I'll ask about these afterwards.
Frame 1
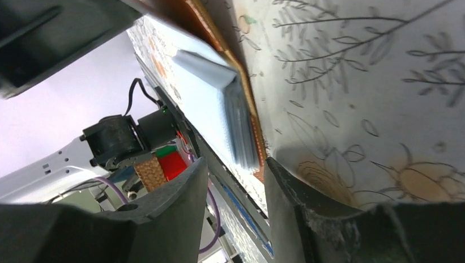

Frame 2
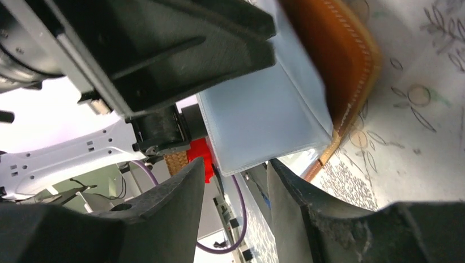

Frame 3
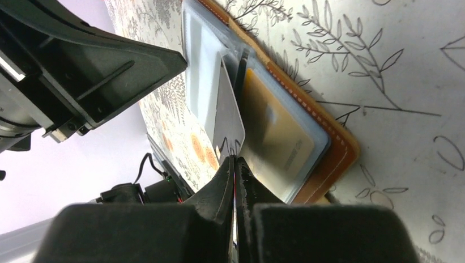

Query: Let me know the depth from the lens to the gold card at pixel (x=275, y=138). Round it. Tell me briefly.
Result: Looks like 12 cm.
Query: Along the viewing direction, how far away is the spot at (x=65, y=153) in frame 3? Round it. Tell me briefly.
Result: Around 67 cm.
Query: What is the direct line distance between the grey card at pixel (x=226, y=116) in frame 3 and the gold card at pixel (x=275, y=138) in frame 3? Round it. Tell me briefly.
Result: ~4 cm
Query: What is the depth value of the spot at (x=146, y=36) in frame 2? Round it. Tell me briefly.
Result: Looks like 11 cm.
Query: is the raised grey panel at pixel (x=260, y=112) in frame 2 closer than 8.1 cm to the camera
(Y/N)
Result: N
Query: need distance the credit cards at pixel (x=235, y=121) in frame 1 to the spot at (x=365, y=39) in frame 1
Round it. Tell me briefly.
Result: Somewhere around 9 cm.
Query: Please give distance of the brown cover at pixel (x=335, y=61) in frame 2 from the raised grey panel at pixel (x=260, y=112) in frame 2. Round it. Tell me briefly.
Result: 5 cm
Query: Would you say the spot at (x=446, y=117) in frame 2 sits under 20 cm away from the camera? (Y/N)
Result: Y
